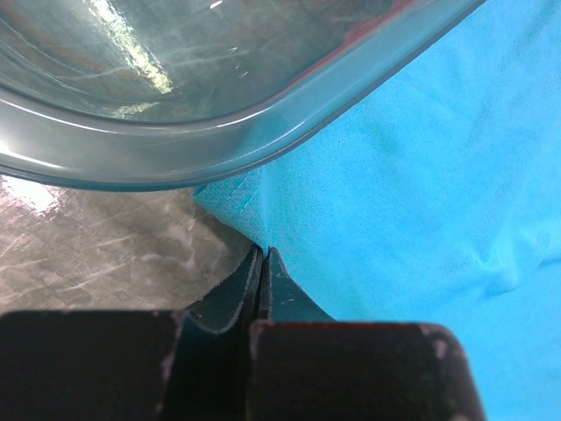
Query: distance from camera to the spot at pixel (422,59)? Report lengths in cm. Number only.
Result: 20.0
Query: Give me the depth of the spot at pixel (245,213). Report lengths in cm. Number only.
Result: 16.2
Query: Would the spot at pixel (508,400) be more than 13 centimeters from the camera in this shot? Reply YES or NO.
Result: YES
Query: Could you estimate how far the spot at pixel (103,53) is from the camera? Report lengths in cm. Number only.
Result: 13.4
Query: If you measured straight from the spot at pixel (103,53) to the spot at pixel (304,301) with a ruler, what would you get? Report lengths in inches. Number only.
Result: 4.8
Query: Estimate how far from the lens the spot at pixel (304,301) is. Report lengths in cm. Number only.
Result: 8.7
